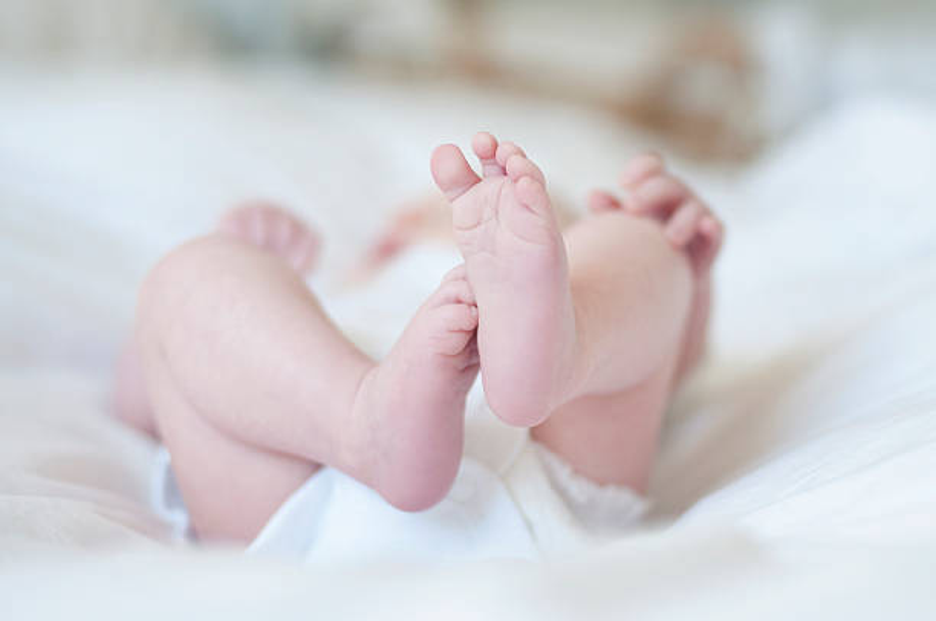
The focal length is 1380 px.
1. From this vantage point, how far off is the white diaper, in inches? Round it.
19in.
